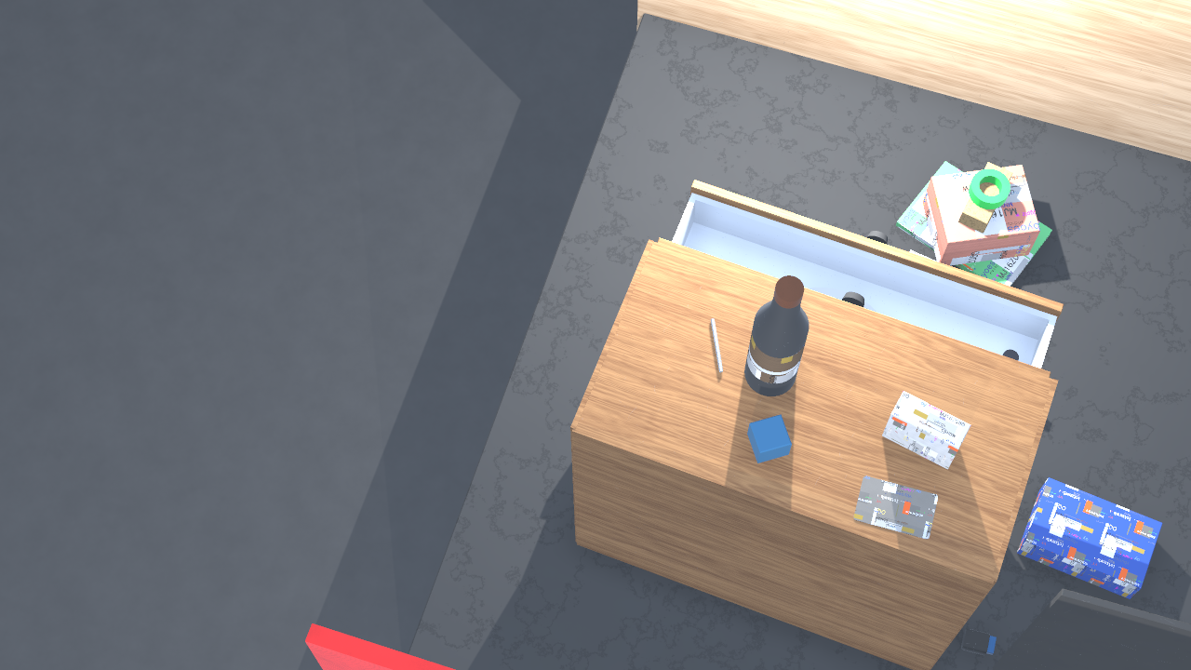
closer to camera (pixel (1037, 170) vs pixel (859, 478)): pixel (859, 478)
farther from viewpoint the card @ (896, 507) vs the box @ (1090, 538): the box
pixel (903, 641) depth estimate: 2.29 m
